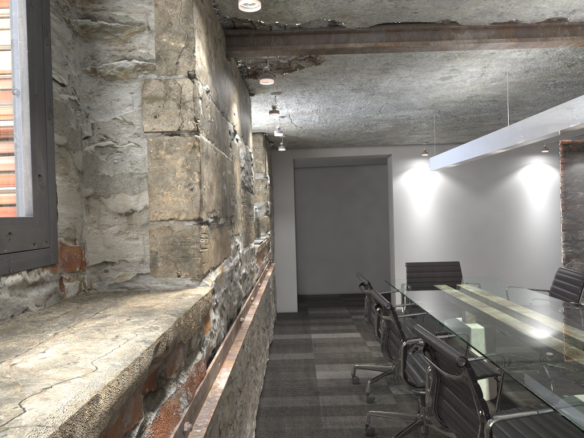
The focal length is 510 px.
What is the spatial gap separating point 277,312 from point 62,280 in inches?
209

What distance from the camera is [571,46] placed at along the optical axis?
242 cm

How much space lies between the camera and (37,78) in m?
1.32

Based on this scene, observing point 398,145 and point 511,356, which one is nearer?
point 511,356

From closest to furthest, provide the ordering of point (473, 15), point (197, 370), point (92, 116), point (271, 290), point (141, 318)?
point (141, 318)
point (197, 370)
point (92, 116)
point (473, 15)
point (271, 290)

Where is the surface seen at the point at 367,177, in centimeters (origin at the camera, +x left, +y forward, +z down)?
(-119, 797, -65)

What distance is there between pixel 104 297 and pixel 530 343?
5.76 feet

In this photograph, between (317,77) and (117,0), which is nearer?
(117,0)

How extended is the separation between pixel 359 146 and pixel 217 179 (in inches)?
193

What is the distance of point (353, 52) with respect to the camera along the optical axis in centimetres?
241

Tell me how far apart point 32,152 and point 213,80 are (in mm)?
820

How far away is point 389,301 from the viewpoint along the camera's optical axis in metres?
7.23

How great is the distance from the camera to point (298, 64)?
117 inches

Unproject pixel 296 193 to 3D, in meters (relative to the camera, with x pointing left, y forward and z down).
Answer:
(-0.08, 7.99, -0.40)

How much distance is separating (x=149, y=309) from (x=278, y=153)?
17.9 feet

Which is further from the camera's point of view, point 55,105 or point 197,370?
point 55,105

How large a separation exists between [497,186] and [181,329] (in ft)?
20.3

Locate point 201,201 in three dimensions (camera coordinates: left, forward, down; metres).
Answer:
(0.29, 1.59, -0.06)

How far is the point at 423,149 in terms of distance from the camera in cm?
639

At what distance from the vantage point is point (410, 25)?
7.70 feet

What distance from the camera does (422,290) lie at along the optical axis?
12.1ft

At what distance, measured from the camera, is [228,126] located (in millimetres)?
2397

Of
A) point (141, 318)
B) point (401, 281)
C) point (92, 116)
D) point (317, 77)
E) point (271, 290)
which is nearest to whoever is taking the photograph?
point (141, 318)
